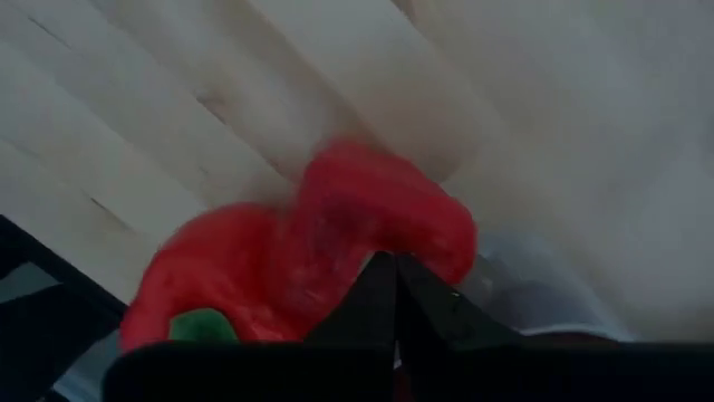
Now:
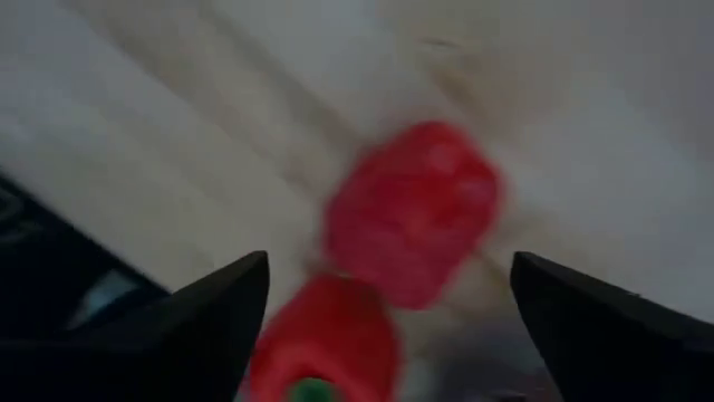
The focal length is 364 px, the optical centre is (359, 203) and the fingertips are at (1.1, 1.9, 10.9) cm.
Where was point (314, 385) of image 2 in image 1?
[203, 317]
